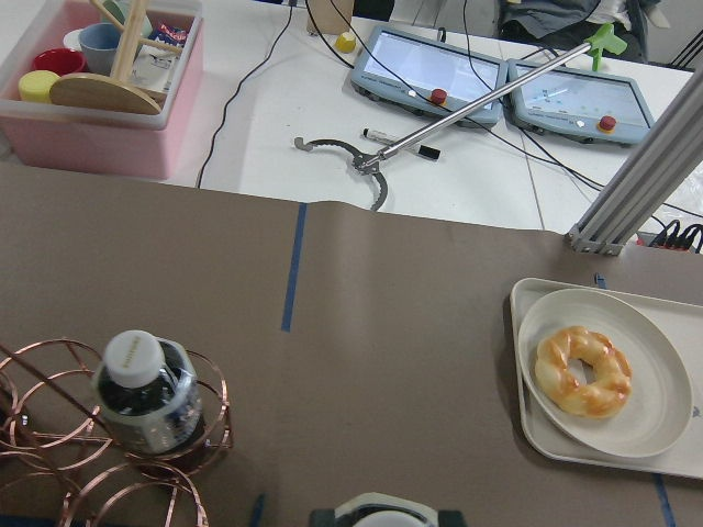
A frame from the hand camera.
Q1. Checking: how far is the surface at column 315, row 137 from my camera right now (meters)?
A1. 0.904

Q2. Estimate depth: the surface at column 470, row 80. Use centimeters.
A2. 102.4

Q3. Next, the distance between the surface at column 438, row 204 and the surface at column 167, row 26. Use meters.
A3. 0.550

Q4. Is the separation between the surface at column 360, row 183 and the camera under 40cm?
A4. no

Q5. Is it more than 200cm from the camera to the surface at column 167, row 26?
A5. no

